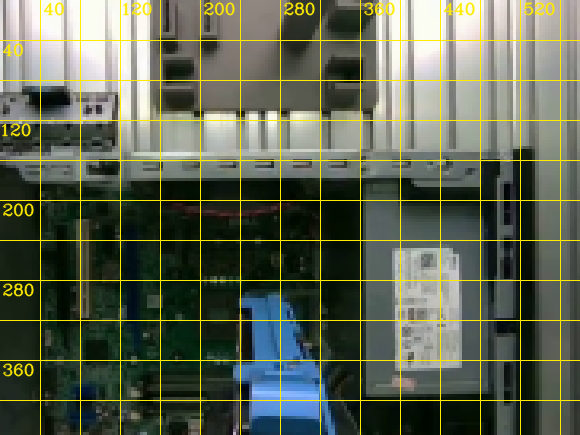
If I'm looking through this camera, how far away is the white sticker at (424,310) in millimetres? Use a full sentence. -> The white sticker at (424,310) has a depth from the camera of 328 millimeters.
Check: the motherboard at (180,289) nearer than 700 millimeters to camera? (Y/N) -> Y
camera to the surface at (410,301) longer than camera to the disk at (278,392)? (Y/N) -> Y
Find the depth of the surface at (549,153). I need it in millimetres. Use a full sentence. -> From the viewpoint of this photo, the surface at (549,153) is 511 millimeters away.
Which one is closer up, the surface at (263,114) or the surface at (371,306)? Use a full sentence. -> Measured from the camera, the closer of the surface at (263,114) and the surface at (371,306) is the surface at (371,306).
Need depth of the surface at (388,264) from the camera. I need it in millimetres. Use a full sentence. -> Seen from the camera, the surface at (388,264) lies at a depth of 325 millimeters.
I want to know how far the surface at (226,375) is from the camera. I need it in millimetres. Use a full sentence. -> The estimated depth of the surface at (226,375) from the camera is 452 millimeters.
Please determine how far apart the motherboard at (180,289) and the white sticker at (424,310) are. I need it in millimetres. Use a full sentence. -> A straight line from the motherboard at (180,289) to the white sticker at (424,310) would be 218 millimeters long.
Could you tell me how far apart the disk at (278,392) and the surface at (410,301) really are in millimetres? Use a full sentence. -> Measured point to point, the disk at (278,392) and the surface at (410,301) are 215 millimeters apart.
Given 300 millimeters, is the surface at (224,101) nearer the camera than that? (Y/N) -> N
